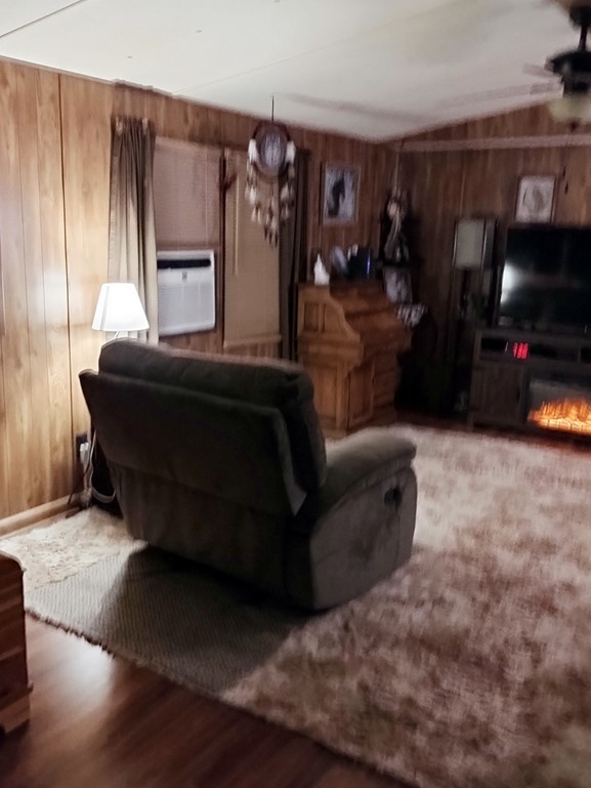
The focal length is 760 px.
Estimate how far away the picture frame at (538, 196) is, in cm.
575.1
